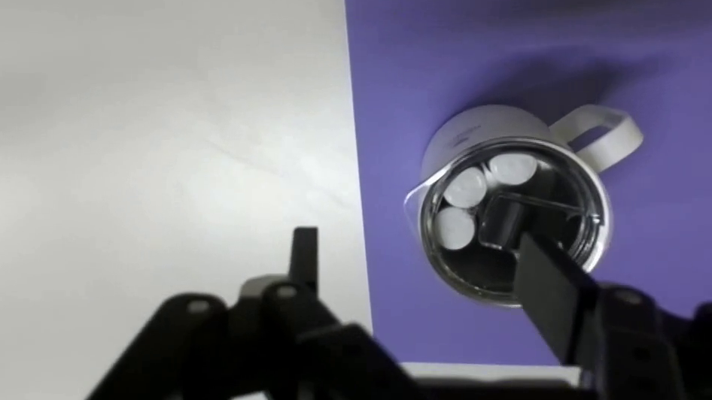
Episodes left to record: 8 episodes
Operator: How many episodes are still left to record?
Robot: 8 episodes
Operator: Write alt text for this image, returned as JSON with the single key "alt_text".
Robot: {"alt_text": "Wrist-camera view of a black gripper near a white mug with a clear lid on a purple surface"}
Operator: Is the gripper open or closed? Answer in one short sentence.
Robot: The gripper is open.
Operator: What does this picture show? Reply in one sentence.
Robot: A black robot gripper is positioned over a white mug with a clear lid and some white round pieces visible through it, standing on a purple surface beside a white area.
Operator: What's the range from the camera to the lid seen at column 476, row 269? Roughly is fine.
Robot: 28 cm.
